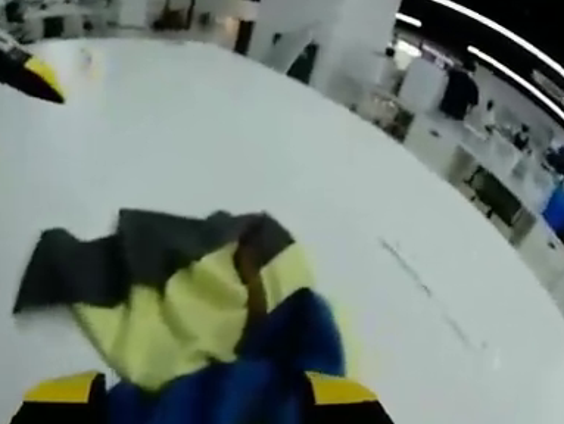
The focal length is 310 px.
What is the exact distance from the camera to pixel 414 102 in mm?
2186

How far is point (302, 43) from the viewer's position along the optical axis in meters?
1.434

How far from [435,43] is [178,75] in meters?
5.583

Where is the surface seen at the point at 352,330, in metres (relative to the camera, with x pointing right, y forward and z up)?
(0.083, 0.324, -0.127)

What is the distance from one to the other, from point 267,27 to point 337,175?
9.618 feet

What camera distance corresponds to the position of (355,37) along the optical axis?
259.4cm

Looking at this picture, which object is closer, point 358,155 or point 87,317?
point 87,317

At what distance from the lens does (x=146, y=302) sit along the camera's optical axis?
250mm

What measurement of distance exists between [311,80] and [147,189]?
2.676m

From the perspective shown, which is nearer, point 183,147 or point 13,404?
point 13,404

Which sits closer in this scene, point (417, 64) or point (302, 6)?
point (417, 64)

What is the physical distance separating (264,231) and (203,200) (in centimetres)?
10.2

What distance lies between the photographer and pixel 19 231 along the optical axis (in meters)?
0.253

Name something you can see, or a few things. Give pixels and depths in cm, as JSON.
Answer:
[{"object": "dark sleeve", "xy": [67, 270], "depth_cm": 22.8}]

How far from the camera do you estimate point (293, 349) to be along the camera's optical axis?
215 mm

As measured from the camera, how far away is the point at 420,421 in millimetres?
256

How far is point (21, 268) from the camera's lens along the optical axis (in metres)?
0.222

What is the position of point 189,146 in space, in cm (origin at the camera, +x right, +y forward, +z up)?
(-15.7, 51.8, 11.6)
